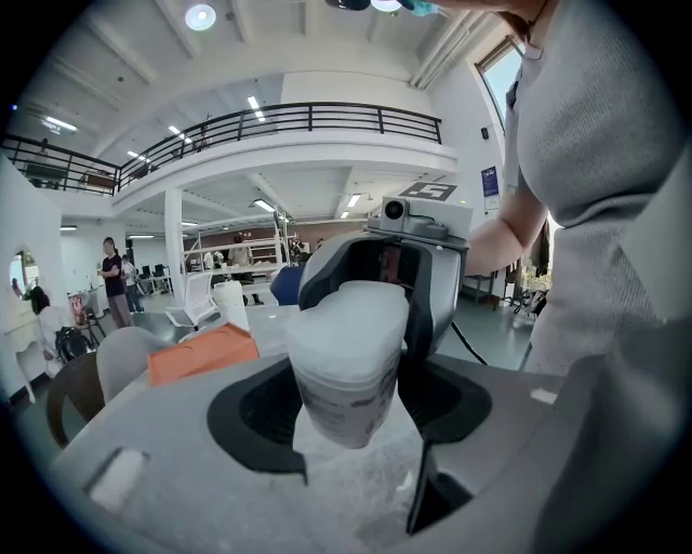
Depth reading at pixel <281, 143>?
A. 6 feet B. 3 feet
A
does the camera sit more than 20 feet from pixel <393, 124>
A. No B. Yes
A
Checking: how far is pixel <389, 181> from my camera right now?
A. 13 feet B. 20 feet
A
